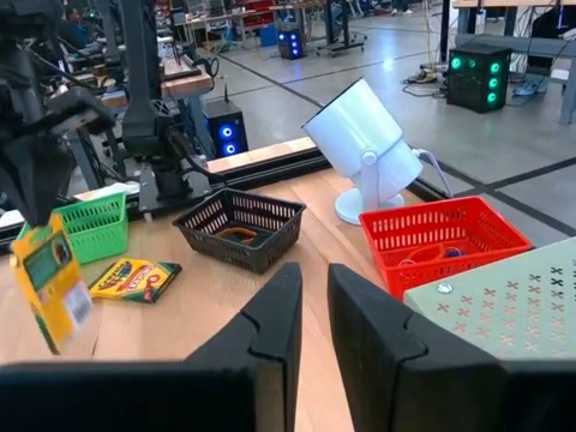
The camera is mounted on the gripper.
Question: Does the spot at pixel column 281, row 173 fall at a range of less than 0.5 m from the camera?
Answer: nope

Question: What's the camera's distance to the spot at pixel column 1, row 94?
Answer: 0.333 m

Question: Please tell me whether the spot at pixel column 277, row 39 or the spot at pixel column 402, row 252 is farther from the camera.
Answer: the spot at pixel column 277, row 39

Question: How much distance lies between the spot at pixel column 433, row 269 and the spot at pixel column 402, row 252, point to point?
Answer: 0.092 m

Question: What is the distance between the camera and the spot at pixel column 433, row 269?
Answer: 0.396 m

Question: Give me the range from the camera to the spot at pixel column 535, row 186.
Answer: 2.198 m

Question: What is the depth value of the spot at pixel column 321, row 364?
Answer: 0.369 m

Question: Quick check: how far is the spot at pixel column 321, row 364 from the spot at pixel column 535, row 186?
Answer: 2.300 m

